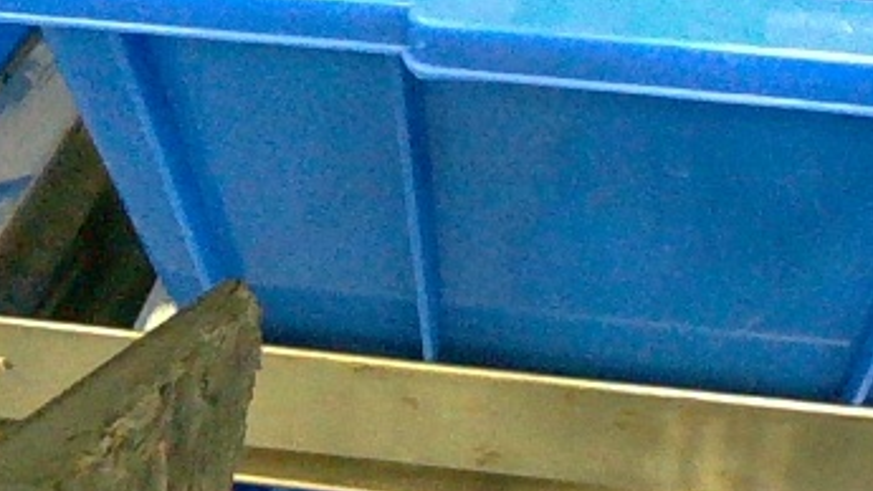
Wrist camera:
Question: Tell me the gap between the fingertips and the metal rail at <380, 428>. Report lengths in cm.
Answer: 24.3 cm

